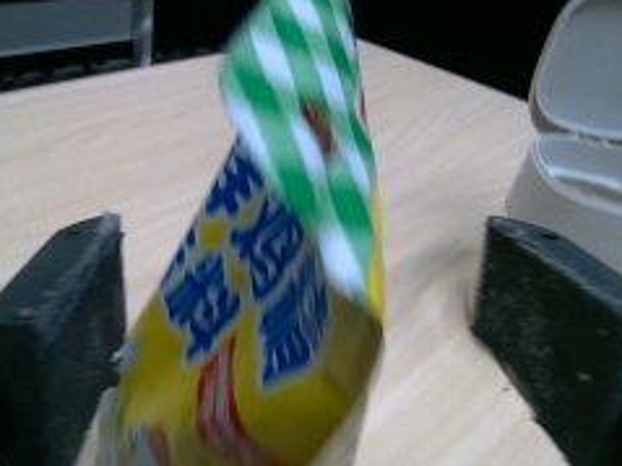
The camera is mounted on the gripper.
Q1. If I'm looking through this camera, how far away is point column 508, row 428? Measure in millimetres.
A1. Maybe 280 millimetres.

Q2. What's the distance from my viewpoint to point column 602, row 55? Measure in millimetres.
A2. I'd say 307 millimetres.

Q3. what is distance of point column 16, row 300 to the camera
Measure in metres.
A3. 0.065 metres or so.

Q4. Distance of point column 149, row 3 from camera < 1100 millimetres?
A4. no

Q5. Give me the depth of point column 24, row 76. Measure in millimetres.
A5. Maybe 1984 millimetres.

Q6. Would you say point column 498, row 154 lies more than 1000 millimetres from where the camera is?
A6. no

